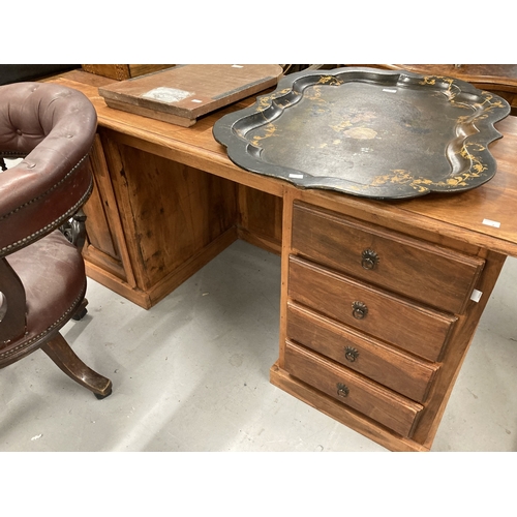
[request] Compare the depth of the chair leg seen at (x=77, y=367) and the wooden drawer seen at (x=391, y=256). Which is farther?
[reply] The chair leg.
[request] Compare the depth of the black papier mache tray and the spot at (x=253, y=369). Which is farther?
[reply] The spot at (x=253, y=369).
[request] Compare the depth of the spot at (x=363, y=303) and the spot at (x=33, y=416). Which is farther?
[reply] The spot at (x=33, y=416).
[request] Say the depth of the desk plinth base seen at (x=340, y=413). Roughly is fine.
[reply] About 1.7 m.
